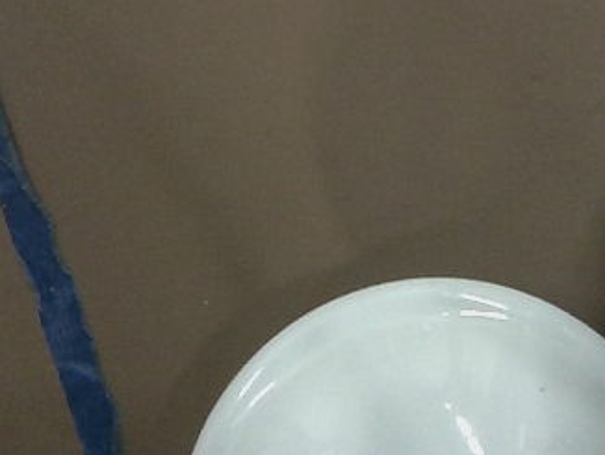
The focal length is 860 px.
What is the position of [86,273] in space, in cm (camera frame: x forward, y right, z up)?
(20.2, -4.8, -1.0)

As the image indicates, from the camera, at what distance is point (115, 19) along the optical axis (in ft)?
0.66

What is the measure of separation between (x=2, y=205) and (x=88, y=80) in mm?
34

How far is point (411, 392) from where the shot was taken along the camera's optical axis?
178 mm

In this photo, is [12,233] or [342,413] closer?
[342,413]

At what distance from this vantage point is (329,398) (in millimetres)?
181

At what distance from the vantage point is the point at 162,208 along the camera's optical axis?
201mm

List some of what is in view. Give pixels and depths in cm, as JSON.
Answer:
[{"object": "white round lid", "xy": [442, 444], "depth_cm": 17.6}]

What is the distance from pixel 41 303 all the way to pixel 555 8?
0.14 meters

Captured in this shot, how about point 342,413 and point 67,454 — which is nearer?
point 342,413

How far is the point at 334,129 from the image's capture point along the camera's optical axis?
198 millimetres

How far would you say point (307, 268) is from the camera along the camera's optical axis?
0.652 feet

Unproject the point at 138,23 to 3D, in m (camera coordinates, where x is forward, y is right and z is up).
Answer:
(0.200, -0.038, 0.047)

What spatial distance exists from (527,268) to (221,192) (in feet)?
0.24

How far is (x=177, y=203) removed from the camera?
0.20 meters

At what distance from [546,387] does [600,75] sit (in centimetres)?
7.3

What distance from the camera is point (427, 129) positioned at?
19.6 centimetres
